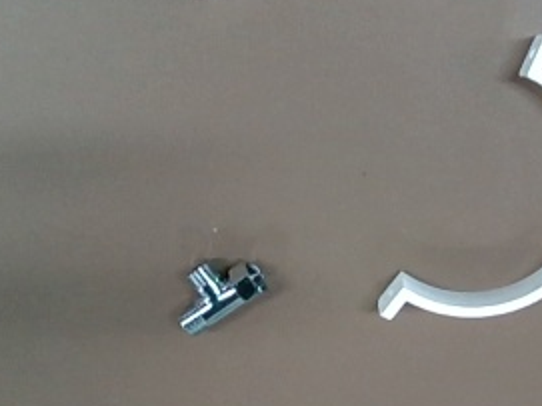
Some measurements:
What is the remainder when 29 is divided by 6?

The remainder is 5.

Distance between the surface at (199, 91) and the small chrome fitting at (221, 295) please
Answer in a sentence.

The Euclidean distance from the surface at (199, 91) to the small chrome fitting at (221, 295) measures 0.125 m.

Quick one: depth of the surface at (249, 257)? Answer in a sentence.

The surface at (249, 257) sits 0.496 m from the camera.

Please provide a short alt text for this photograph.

A shiny metal fitting and a partly visible curved white object rest on a plain brownish surface.

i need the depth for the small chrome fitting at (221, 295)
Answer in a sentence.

The small chrome fitting at (221, 295) appears at a camera distance of 0.482 m.

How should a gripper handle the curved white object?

It should grasp the object gently across its narrow band, since part of the object may lie out of view and its rigidity is unknown.

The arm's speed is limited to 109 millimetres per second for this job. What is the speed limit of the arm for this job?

The arm's speed limit for this job is 109 millimetres per second.

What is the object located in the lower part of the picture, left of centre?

A chrome T-shaped pipe fitting

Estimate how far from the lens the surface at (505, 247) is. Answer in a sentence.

The estimated depth of the surface at (505, 247) from the camera is 0.479 m.

